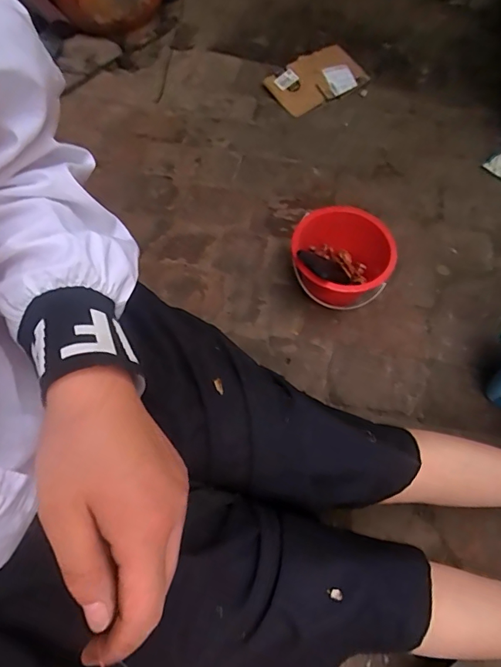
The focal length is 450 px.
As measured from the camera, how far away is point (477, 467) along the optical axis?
1.929 ft

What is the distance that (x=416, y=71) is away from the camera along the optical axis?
1048mm

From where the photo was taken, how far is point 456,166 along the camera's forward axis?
0.99 metres

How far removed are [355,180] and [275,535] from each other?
2.606 ft

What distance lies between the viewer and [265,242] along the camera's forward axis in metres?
0.94

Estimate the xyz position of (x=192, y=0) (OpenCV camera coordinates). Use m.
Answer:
(-0.177, -1.010, 1.349)

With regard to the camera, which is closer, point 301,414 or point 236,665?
point 236,665

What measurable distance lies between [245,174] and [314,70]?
1.027 feet

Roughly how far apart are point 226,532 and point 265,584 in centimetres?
6.4

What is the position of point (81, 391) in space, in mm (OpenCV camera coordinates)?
(-89, 31, 234)

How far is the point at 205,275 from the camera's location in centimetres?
90.3

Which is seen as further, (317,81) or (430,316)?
(317,81)

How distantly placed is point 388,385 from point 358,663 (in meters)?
0.42

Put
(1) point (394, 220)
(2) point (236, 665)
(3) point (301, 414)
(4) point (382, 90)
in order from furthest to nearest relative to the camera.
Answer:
(4) point (382, 90)
(1) point (394, 220)
(3) point (301, 414)
(2) point (236, 665)

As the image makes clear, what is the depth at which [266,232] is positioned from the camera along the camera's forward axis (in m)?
0.95

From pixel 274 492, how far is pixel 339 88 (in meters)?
1.03

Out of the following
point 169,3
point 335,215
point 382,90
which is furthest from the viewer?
point 169,3

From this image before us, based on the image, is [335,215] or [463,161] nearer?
[335,215]

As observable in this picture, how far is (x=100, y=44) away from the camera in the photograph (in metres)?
1.20

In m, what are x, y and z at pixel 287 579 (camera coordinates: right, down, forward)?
(0.037, 0.245, 0.444)

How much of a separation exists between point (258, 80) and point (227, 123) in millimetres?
173

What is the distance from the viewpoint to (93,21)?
1166mm

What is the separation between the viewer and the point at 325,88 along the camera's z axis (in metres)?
1.12
